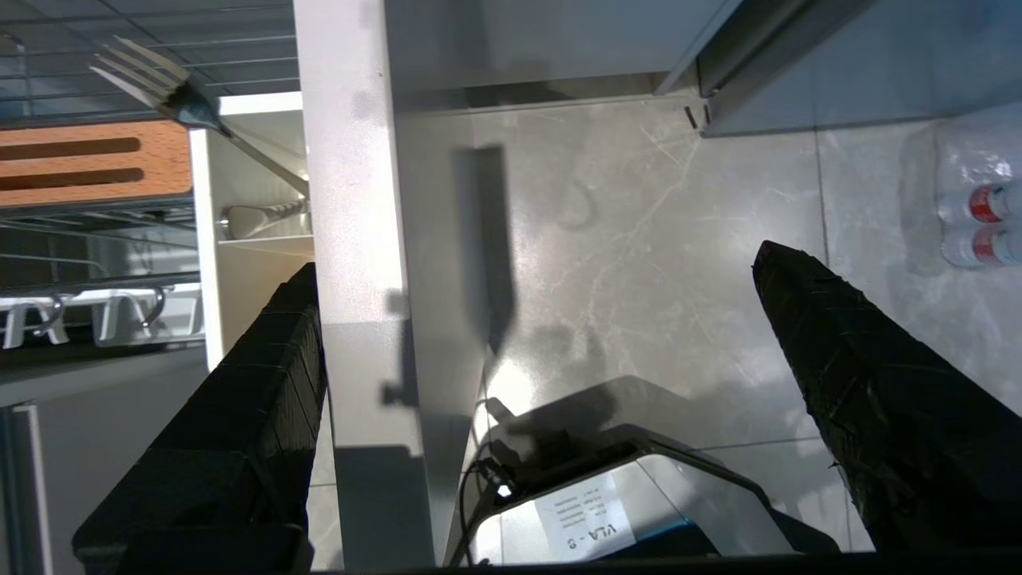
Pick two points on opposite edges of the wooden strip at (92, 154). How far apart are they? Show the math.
Real size ~ 4.1 cm
Endpoints: (91, 125), (96, 200)
Size in pixels = sqrt((96 - 91)**2 + (200 - 125)**2) = 75 px
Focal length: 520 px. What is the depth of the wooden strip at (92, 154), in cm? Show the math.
Depth = focal length * real size / size in pixels = 520 * 4.1 / 75 = 28.4 cm
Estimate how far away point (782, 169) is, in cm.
85.2
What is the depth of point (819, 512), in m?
0.870
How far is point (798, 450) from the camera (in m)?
0.865
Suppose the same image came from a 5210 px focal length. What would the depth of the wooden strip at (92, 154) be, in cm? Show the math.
Depth = focal length * real size / size in pixels = 5210 * 4.1 / 75 = 284.8 cm
